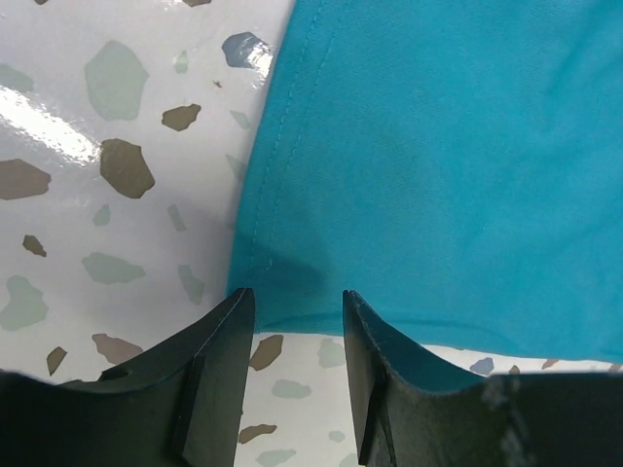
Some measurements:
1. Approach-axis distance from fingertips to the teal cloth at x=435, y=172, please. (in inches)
2.0
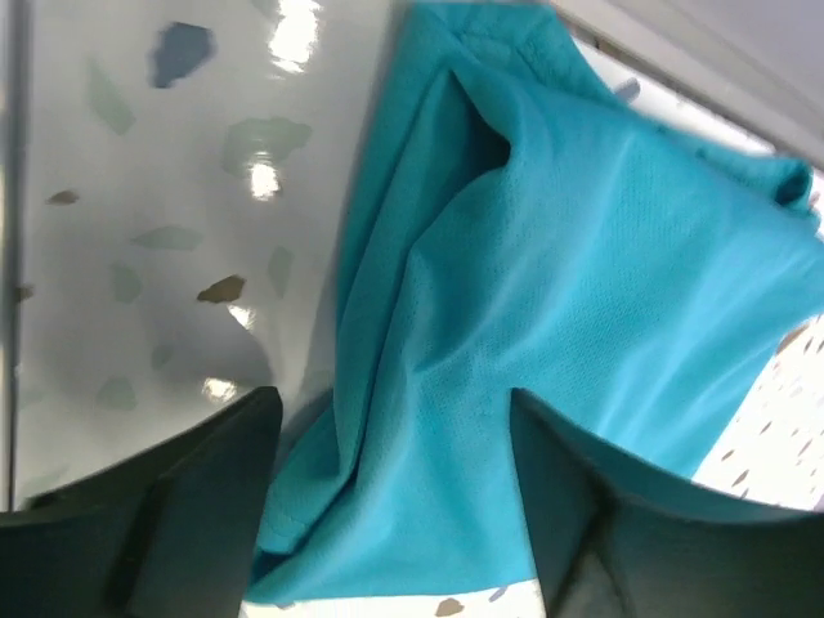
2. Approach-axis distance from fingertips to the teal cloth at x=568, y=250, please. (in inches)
1.1
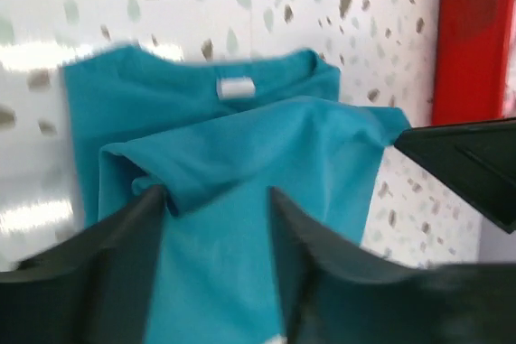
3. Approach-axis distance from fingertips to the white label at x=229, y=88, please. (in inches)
4.3
